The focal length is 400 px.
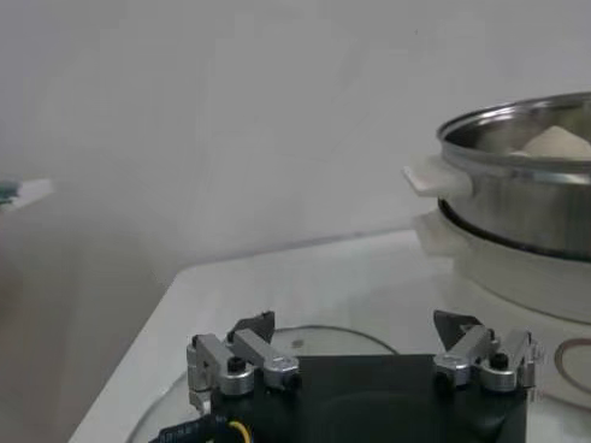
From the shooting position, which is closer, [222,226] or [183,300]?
[183,300]

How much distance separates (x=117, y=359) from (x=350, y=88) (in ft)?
2.31

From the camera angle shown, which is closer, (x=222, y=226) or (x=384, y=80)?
(x=384, y=80)

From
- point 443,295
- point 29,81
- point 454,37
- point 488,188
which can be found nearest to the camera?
point 488,188

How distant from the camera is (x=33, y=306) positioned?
806 millimetres

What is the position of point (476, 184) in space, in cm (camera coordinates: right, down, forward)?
(14.5, -3.0, 30.5)

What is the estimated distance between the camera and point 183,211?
71.8cm

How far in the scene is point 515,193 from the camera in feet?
0.89

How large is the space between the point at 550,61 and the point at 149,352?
2.379 ft

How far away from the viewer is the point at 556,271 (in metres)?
0.27

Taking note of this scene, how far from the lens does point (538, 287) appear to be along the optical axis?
28.5cm

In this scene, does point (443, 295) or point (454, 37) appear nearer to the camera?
point (443, 295)

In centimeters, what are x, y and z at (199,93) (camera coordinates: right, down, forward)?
(-15.0, -20.3, 64.5)

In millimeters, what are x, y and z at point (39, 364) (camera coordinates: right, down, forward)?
(-523, 293, 858)

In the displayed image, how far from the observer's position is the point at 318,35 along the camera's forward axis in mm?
601

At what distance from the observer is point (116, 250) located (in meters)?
0.75

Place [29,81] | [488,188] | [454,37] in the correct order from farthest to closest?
1. [29,81]
2. [454,37]
3. [488,188]

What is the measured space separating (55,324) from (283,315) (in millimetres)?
542

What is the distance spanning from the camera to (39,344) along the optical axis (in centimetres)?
83.9

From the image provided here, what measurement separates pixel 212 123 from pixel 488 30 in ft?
1.50

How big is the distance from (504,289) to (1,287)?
2.857ft

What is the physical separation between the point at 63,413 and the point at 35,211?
47.3cm

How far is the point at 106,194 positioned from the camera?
0.72 metres
